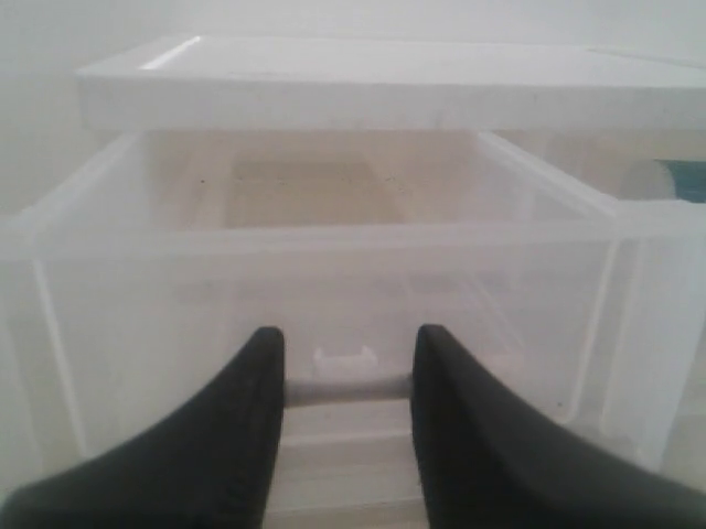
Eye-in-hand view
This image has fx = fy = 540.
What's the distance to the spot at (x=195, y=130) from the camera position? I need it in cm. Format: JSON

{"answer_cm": 19.3}

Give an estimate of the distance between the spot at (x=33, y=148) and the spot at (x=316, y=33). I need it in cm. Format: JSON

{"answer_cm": 23.4}

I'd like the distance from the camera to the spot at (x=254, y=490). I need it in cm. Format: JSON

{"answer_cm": 9.4}

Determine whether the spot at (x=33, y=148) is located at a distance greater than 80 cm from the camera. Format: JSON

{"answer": false}

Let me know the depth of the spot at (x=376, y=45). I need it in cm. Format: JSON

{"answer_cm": 38.7}

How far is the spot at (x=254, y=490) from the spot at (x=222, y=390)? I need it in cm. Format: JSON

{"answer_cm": 2.1}

